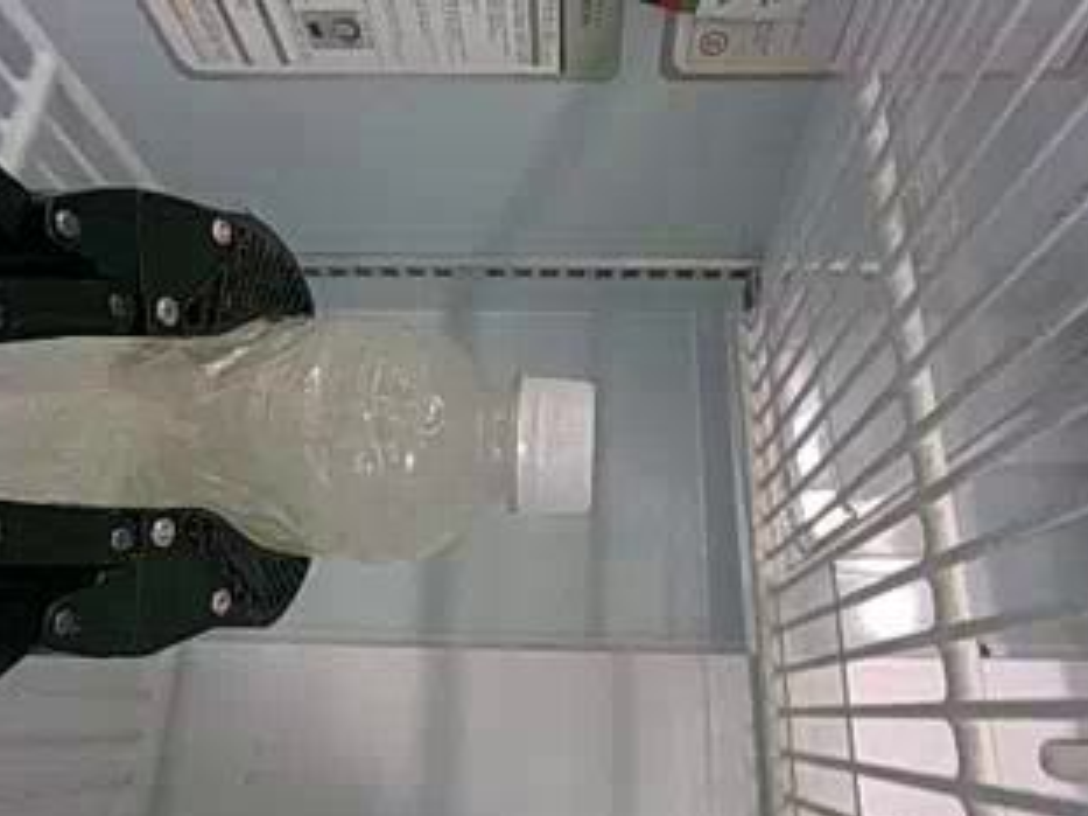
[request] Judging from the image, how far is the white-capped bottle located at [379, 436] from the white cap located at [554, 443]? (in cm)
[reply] 4 cm
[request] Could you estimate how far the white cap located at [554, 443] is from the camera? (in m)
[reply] 0.16 m
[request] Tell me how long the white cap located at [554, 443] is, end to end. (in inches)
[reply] 1 in
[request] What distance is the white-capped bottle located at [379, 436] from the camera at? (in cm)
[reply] 15 cm
